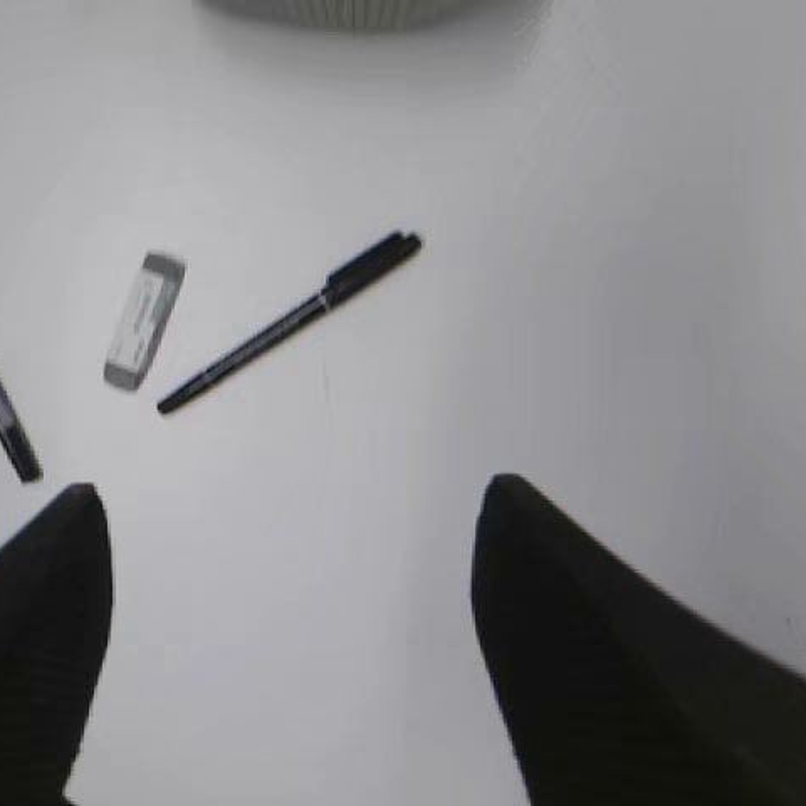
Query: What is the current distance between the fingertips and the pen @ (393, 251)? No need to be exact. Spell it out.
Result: Ten inches
